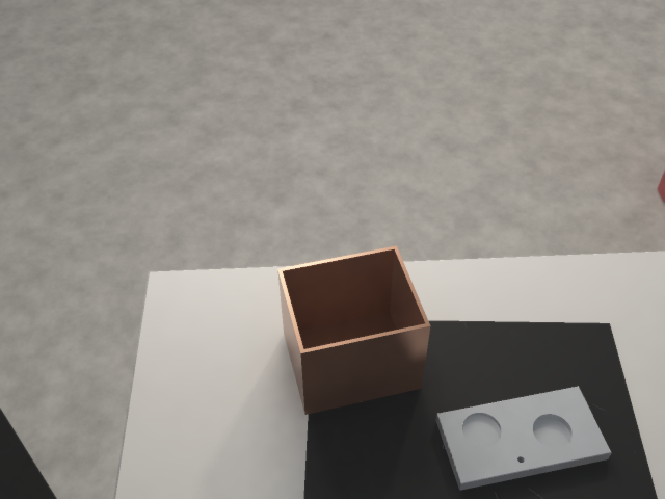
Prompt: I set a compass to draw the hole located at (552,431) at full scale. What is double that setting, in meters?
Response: about 0.029 m

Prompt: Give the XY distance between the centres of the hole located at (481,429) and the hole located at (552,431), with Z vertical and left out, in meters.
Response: about 0.052 m

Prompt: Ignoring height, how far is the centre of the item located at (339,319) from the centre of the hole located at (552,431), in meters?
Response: about 0.164 m

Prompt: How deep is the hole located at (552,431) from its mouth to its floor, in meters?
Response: about 0.006 m

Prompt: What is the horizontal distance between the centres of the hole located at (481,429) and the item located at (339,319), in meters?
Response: about 0.119 m

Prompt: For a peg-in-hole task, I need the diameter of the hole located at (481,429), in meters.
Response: about 0.029 m

